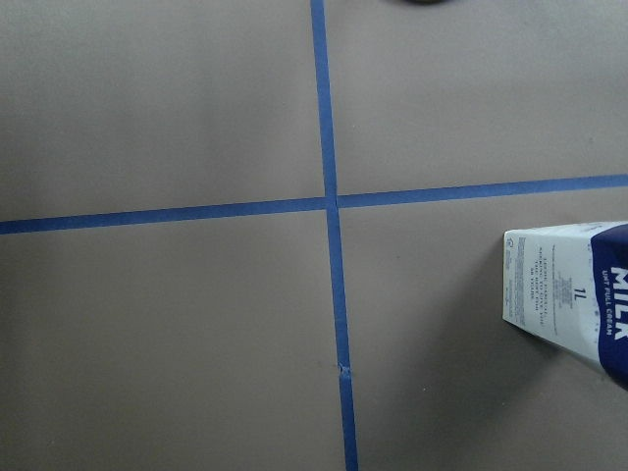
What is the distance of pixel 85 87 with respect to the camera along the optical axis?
347 millimetres

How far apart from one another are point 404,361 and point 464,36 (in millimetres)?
255

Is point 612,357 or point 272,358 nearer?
point 612,357

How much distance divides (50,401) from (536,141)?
0.432m

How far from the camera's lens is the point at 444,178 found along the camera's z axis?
1.160ft

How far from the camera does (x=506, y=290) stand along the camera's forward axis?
13.92 inches

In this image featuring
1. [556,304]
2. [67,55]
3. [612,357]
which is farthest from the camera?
[67,55]

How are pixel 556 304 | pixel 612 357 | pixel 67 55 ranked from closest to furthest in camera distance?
pixel 612 357 → pixel 556 304 → pixel 67 55

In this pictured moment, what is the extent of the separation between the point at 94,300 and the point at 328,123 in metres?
0.228

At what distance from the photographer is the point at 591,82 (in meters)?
0.350

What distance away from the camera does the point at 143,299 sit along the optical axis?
1.170ft

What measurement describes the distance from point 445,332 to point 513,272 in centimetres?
6.9

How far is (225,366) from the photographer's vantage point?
0.361m

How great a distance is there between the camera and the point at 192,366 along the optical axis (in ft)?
1.182

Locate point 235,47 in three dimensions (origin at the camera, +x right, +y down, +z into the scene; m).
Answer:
(-0.059, -0.145, 0.346)

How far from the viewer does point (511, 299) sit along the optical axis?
0.344 metres

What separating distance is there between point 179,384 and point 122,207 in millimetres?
145

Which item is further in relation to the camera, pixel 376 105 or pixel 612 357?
pixel 376 105

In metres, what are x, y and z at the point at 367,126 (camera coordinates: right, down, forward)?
(0.041, -0.086, 0.351)

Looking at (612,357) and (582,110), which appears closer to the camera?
(612,357)

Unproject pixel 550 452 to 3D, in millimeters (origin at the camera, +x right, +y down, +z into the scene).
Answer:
(191, 174, 368)

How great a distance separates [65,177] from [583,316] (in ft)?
1.208

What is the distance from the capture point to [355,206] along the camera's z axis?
35.4cm
